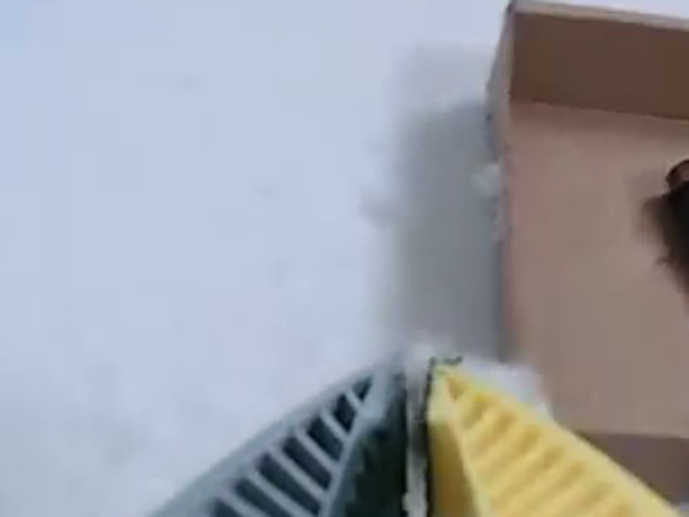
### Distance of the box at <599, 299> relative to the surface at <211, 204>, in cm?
12.2 cm

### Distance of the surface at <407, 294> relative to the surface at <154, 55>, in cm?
13.0 cm

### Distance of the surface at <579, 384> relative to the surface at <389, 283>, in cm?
6.3 cm

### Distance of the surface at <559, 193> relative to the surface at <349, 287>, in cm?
8.0 cm

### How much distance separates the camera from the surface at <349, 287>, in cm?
30.1 cm

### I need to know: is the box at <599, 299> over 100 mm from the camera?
yes

